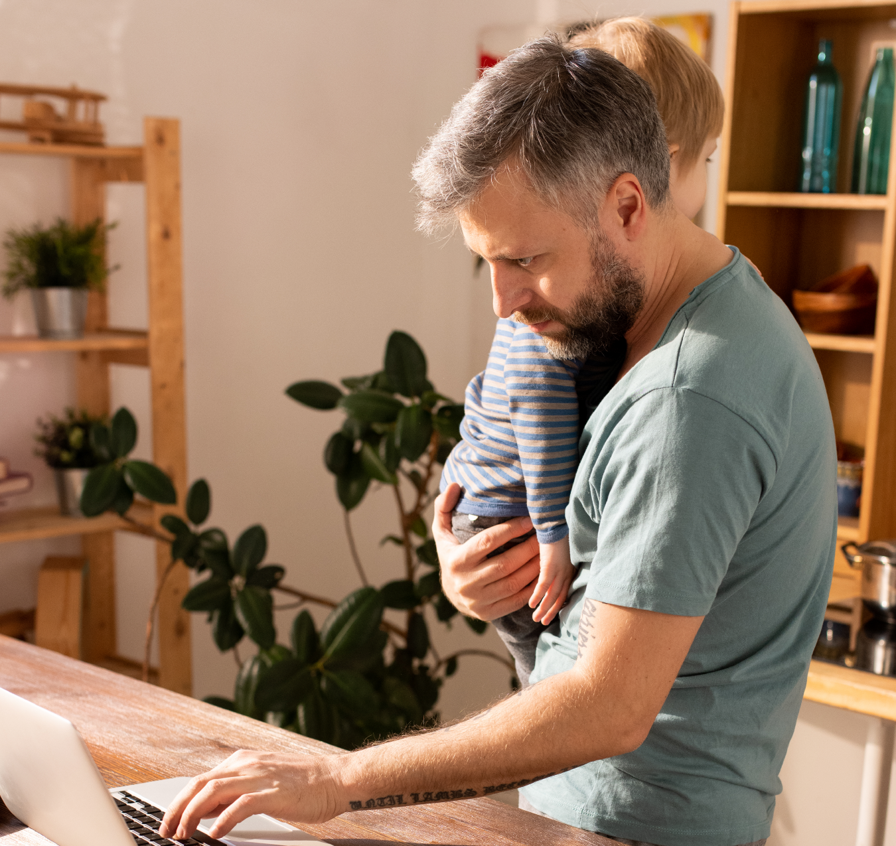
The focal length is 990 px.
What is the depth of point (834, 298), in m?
2.38
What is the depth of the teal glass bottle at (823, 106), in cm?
236.5
